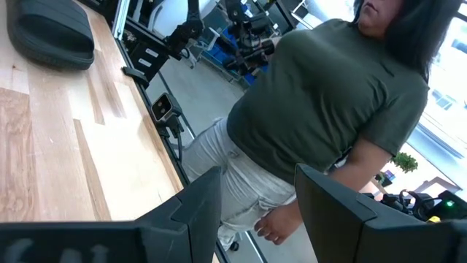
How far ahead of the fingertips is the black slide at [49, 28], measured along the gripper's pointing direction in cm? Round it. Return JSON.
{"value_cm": 25}
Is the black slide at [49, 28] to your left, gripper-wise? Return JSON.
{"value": true}
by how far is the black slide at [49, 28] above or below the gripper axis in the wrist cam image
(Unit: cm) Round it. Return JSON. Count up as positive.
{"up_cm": 8}
